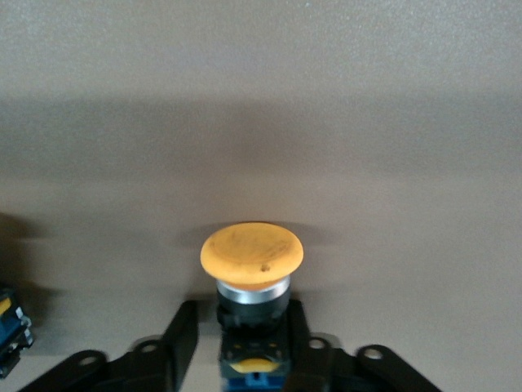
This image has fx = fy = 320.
the yellow-capped button near [253, 253] distance from viewpoint (inches): 5
